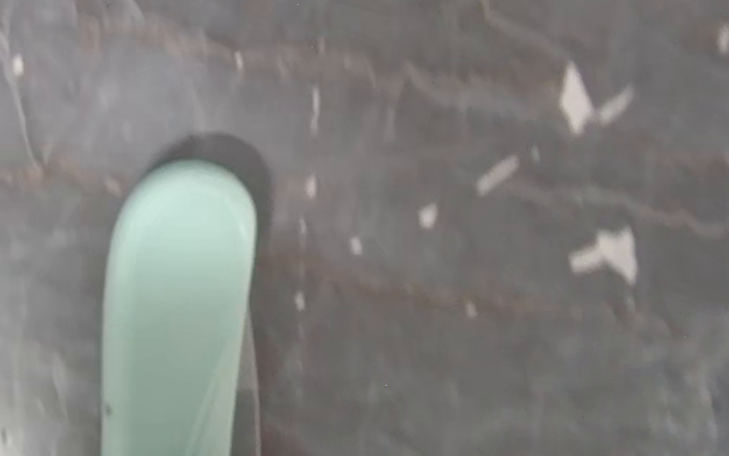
From the camera, how far is the surface at (x=657, y=306), in cm? Roughly is fine. Say it as you would aloud. Answer: Twelve centimetres
Taking depth into account, what's the distance between the mint knife at (x=175, y=375) and the surface at (x=152, y=111), in cm? Roughly is fine. Say it as you would aloud. Answer: Four centimetres
Depth estimate for the mint knife at (x=175, y=375), please. [cm] Roughly is fine. Say it as you would aloud. Answer: Nine centimetres
I need to know if the surface at (x=13, y=57) is closer than 4.5 centimetres to the camera. Answer: No
Please tell me the depth of the surface at (x=325, y=253) as seen from the camera. [cm] Roughly is fine. Say it as you would aloud. Answer: Ten centimetres
Out of the surface at (x=498, y=98) and the surface at (x=47, y=277), which one is the farther away? Answer: The surface at (x=498, y=98)
Of the surface at (x=592, y=394) and the surface at (x=152, y=111), which lies nearer to the camera? Answer: The surface at (x=152, y=111)
